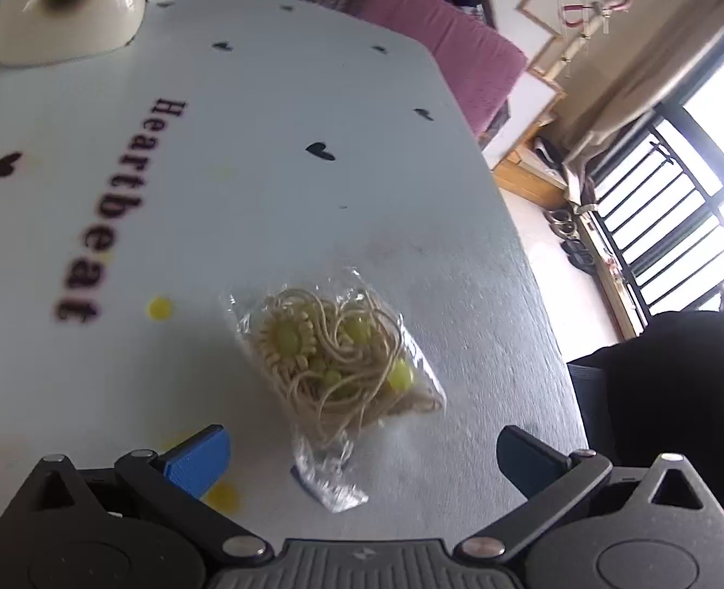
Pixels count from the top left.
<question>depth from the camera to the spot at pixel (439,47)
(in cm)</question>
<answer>around 133.7 cm</answer>
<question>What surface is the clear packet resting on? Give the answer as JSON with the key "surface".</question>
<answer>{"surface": "table"}</answer>
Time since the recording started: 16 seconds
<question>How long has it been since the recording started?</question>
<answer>It has been 16 seconds since the recording started.</answer>
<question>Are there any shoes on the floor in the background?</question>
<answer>Yes, there are some shoes on the floor near the window.</answer>
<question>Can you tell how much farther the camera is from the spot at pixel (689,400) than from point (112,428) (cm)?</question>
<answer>around 54.0 cm</answer>
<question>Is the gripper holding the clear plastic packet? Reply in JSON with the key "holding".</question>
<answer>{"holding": false}</answer>
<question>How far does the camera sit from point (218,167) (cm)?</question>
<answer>around 26.5 cm</answer>
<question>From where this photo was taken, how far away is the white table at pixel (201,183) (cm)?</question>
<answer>around 25.0 cm</answer>
